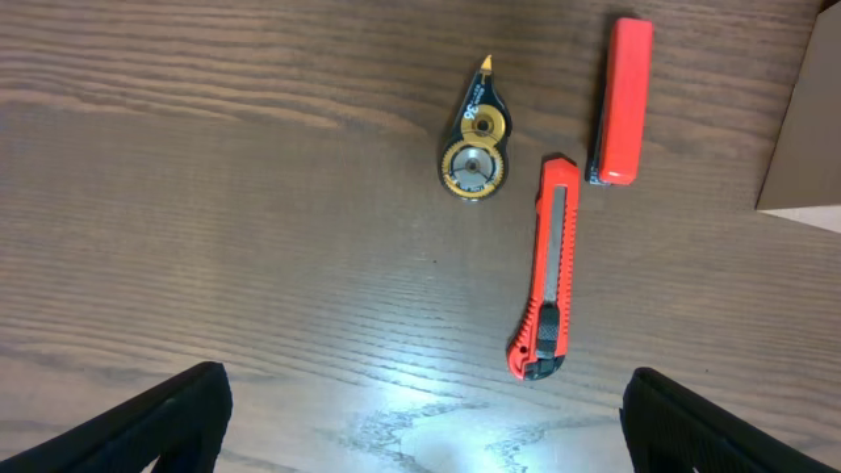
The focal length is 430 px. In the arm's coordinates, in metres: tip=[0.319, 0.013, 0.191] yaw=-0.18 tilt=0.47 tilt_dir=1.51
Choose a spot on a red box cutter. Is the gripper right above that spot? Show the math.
Red box cutter: pixel (539, 343)
Going straight down, the gripper lands at: (440, 288)
Gap right in the picture ≈ 0.066 m
Gap up in the picture ≈ -0.034 m
Picture right, in the arm's axes = (cos(yaw), sin(yaw)) = (cos(-0.18), sin(-0.18)) = (0.984, -0.179)
Picture up, in the arm's axes = (-sin(yaw), cos(yaw)) = (0.179, 0.984)
Move = gap right · picture right + gap up · picture up = 0.066 · (0.984, -0.179) + (-0.034) · (0.179, 0.984) = (0.059, -0.045) m
Target = tip + move = (0.319, 0.013) + (0.059, -0.045) = (0.378, -0.032) m
Length of the move = √(0.059² + (-0.045)²) = 0.074 m
Lined up (within 0.02 m)? 0.074 ≥ 0.02, so no
